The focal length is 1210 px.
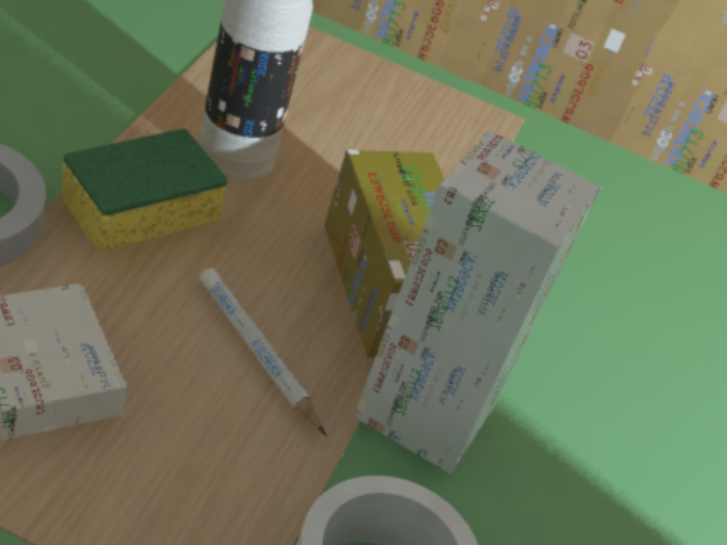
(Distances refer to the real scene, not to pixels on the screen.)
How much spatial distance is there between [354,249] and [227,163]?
0.132m

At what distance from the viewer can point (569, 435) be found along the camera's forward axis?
31.40 inches

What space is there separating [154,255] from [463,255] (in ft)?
0.855

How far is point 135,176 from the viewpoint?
81.6 cm

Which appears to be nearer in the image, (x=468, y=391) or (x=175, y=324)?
(x=468, y=391)

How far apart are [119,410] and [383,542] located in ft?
0.567

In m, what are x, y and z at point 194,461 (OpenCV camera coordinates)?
(-0.099, 0.111, 0.706)

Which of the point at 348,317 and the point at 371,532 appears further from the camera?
the point at 348,317

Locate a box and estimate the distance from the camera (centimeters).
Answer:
(471, 295), 66.2 centimeters

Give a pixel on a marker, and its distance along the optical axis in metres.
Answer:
(260, 346), 0.770 metres

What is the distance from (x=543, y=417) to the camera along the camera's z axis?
2.635 feet

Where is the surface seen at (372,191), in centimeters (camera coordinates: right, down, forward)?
(0.6, -5.5, 81.3)

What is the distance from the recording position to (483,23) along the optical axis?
3.844 ft

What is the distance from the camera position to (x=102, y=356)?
71.1cm

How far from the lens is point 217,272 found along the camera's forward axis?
82.5cm

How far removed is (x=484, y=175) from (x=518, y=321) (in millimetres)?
82

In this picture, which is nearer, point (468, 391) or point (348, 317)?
point (468, 391)

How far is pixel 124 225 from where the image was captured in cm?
80.5

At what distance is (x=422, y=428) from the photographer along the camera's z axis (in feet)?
2.413
